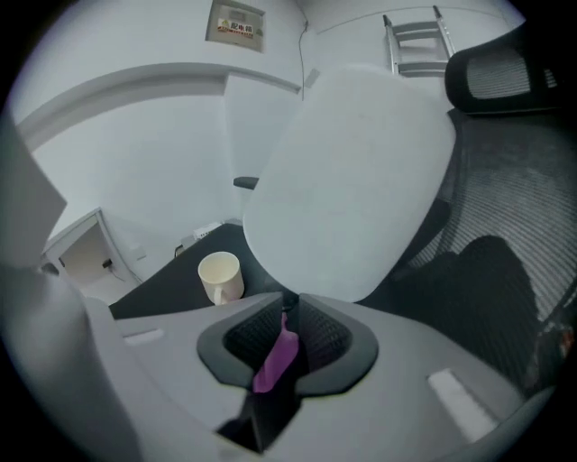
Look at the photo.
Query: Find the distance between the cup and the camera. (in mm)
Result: 293
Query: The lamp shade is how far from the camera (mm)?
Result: not visible
